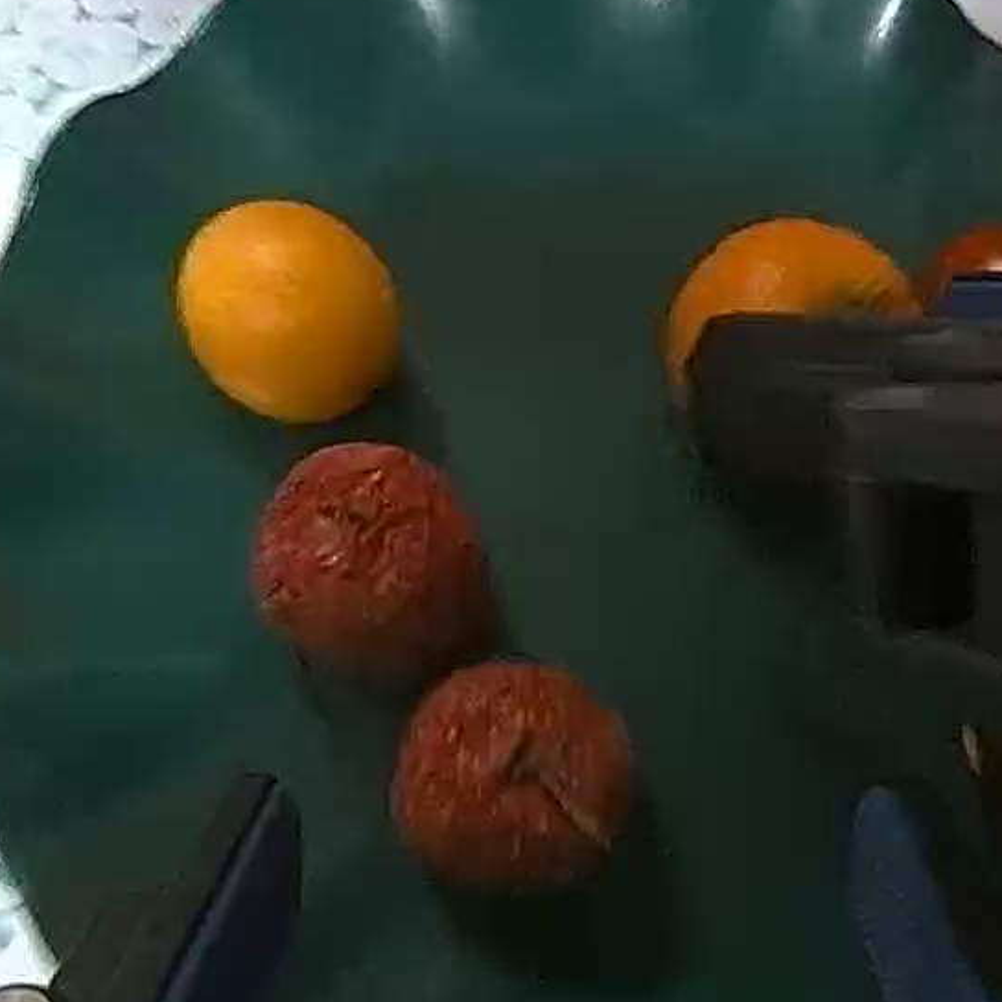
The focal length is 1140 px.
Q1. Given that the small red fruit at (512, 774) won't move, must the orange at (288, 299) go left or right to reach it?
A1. right

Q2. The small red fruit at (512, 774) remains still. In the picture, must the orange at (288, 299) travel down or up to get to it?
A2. down

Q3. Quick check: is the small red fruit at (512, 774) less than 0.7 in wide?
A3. no

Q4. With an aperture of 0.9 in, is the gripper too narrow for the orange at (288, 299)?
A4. yes

